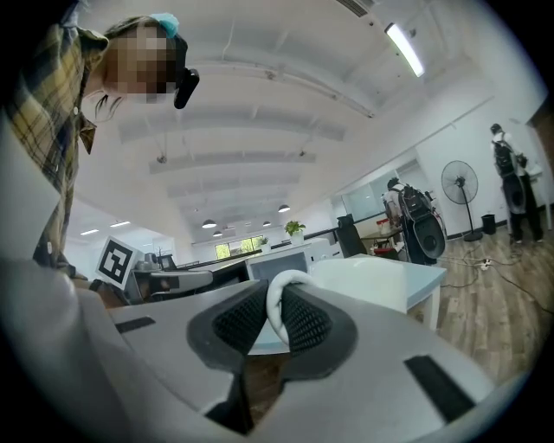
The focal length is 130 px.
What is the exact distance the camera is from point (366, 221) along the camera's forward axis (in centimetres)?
182.7

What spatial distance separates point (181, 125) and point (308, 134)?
3069 millimetres

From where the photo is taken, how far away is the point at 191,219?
512.3 cm

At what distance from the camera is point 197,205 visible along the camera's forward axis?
15.684 ft

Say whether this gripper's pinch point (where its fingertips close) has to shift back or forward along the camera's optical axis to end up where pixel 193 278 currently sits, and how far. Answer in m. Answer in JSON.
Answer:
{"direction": "forward", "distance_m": 0.072}

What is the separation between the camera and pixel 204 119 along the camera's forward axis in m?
2.101

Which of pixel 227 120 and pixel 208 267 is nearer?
pixel 208 267

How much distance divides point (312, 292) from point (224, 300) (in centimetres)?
5.7

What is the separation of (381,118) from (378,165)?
4.012 feet

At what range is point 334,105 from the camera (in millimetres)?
2287

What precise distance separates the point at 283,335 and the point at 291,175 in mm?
5341

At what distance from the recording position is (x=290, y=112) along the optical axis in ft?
7.917

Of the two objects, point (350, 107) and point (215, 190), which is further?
point (215, 190)

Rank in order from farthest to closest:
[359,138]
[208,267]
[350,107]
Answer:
[359,138] > [350,107] > [208,267]

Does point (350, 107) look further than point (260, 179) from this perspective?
No

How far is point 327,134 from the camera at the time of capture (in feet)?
10.643

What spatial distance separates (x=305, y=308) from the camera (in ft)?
0.236

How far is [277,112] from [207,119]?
149.0 centimetres

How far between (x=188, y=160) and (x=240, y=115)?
1857mm

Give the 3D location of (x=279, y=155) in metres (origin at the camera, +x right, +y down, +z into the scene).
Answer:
(0.064, -2.000, 3.894)

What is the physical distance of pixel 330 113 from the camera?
2.517 meters

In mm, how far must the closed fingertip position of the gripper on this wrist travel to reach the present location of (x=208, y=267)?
1181

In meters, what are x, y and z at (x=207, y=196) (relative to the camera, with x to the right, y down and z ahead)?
(-2.622, -0.814, 4.541)

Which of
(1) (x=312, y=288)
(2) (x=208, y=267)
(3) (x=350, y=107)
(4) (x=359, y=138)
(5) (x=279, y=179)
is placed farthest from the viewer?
(5) (x=279, y=179)

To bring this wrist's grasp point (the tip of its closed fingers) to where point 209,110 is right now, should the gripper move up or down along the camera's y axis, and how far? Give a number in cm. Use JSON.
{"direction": "up", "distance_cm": 214.6}

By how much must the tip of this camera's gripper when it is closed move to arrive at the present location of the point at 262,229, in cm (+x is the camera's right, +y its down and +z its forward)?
(-69.7, 49.7, 621.9)

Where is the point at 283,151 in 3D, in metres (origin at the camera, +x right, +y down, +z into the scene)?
(0.196, -2.051, 3.760)
